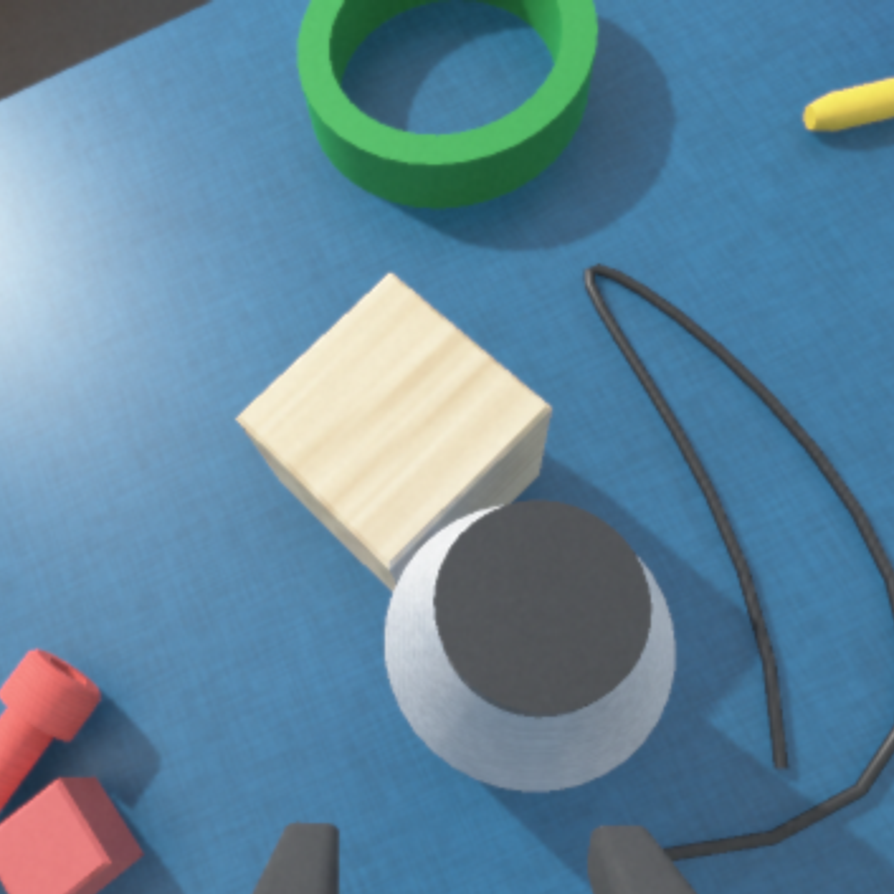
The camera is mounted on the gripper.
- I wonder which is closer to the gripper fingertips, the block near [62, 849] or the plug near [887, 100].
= block
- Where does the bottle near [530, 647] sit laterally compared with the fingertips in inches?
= 0.5 right
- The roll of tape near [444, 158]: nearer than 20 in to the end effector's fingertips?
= Yes.
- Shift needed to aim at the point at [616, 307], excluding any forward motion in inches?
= 2.7 right, then 0.2 up
